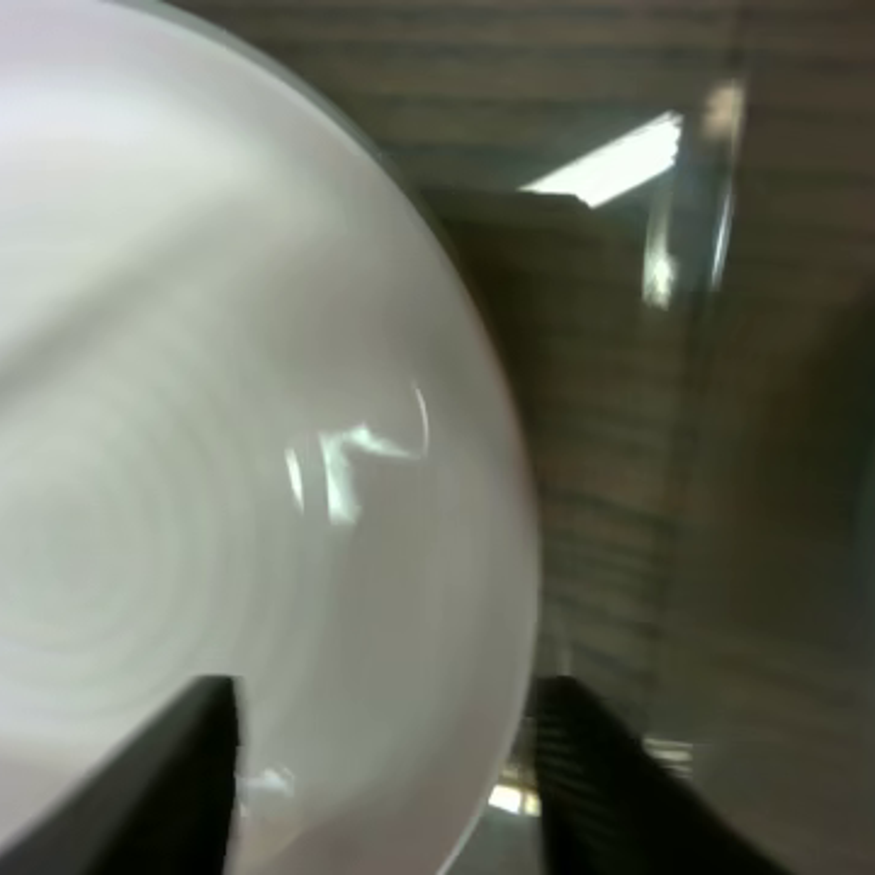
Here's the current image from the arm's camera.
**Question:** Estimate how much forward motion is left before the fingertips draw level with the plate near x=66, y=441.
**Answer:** 0.072 meters

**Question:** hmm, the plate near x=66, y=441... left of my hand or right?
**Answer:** left

